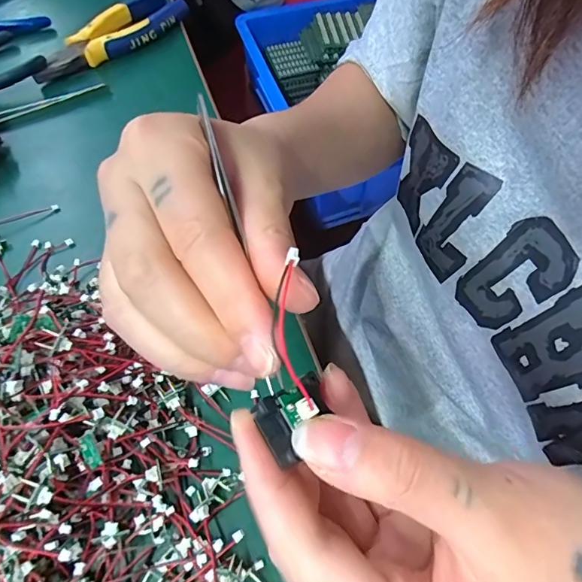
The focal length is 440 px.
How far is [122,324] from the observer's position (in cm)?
14.3

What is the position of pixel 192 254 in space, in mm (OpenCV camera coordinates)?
(-28, -11, 131)

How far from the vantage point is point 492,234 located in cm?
23.6

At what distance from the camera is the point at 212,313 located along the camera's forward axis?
0.432 ft

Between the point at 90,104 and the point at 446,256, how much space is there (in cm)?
33.1

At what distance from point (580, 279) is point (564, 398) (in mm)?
61

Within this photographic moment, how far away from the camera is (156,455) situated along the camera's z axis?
24.9 cm

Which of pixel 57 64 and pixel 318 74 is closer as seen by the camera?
pixel 57 64

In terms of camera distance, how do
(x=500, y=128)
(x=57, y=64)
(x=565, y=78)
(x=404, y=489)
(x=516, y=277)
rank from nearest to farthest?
(x=404, y=489) → (x=565, y=78) → (x=500, y=128) → (x=516, y=277) → (x=57, y=64)

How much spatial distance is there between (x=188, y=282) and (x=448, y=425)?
261 mm

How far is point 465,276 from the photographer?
260mm

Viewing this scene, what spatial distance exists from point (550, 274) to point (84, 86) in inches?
15.74

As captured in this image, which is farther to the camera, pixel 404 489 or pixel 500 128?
pixel 500 128

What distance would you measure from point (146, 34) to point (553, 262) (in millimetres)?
405

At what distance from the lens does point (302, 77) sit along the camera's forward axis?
2.575 ft

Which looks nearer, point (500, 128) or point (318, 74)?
point (500, 128)

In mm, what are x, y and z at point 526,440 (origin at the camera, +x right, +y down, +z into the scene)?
(145, 91, 270)

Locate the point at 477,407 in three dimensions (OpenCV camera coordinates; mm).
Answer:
(129, 80, 305)

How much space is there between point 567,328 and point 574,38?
0.129 meters

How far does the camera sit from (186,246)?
0.433 ft

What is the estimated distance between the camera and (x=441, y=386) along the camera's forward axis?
1.045ft

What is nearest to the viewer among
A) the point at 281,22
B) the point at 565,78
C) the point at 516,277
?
the point at 565,78

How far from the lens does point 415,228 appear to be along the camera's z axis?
11.26 inches
